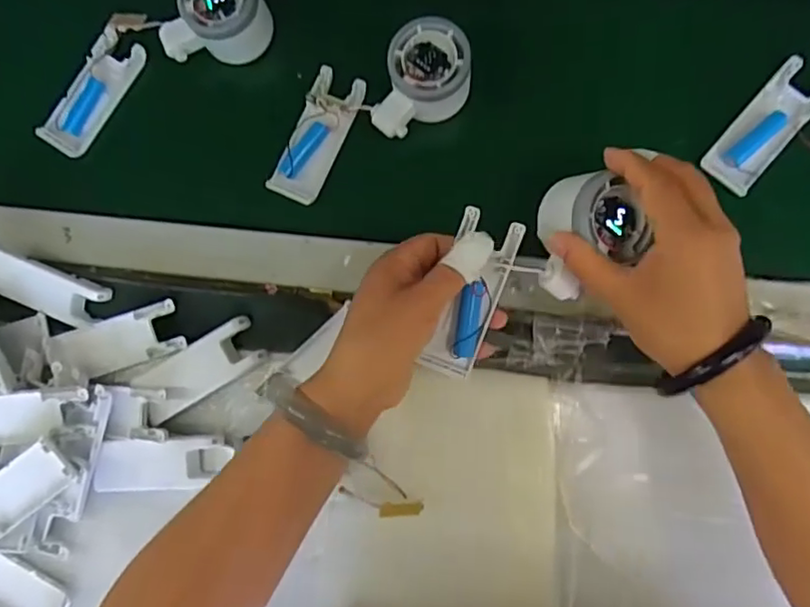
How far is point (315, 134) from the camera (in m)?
0.456
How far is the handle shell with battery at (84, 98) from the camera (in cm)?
48.9
